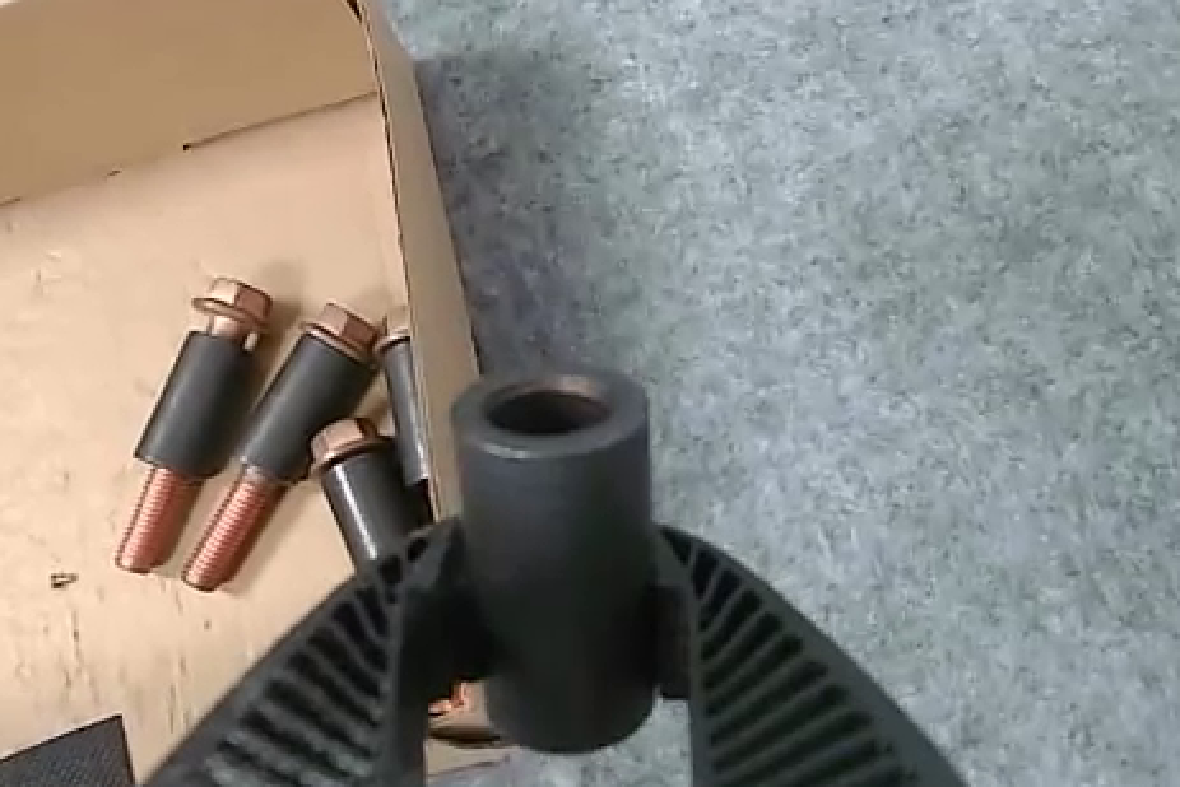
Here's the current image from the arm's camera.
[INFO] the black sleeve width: 0.8 inches
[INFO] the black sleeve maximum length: 1.6 inches
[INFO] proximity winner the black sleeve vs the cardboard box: the black sleeve
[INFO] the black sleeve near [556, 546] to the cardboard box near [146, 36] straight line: 9.1 inches
